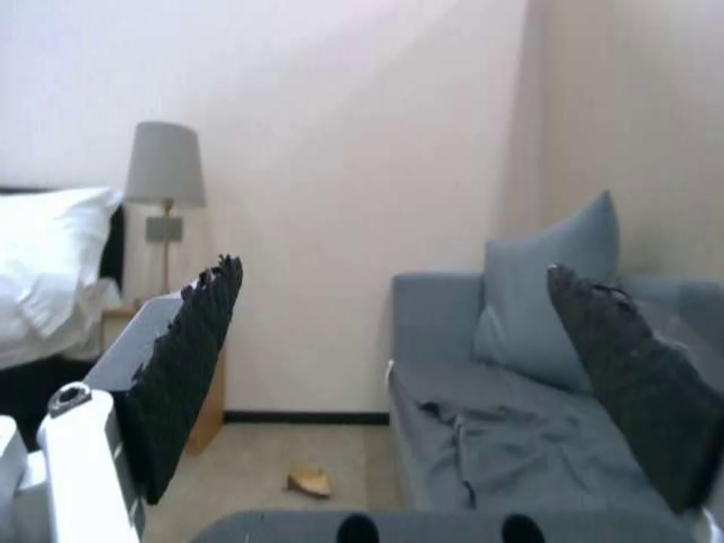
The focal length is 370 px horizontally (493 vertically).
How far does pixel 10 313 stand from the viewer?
1.123 m

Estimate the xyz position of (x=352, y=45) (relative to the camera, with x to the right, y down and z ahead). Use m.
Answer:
(-0.059, -0.861, 1.868)

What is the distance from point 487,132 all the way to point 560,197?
434 mm

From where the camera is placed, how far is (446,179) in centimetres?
188.5

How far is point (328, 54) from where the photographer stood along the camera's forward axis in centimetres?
186.3

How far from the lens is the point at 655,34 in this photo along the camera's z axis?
1.208 m

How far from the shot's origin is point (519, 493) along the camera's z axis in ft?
1.957

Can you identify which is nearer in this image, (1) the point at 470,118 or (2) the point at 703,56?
(2) the point at 703,56

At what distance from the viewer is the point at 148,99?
1.831 m

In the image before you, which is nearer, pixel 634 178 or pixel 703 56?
pixel 703 56

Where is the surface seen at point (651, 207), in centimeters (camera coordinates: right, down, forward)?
(95.8, -15.8, 122.4)

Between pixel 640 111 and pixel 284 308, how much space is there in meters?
1.572

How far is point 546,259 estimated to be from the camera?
51.28 inches

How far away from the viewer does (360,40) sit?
6.134 feet

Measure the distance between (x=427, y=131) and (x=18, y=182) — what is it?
6.689 feet

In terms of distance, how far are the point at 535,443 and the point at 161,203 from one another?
1567 millimetres

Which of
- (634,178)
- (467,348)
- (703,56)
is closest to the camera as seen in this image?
(703,56)

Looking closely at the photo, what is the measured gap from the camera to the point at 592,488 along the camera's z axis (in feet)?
2.019

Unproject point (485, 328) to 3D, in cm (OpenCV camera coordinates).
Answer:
(52.0, 18.5, 157.5)

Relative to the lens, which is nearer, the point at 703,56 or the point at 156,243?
the point at 703,56

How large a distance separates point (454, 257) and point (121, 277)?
1.661 metres

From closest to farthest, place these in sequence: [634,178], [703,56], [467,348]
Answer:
1. [703,56]
2. [634,178]
3. [467,348]

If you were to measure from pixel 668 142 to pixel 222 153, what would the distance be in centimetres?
181.6
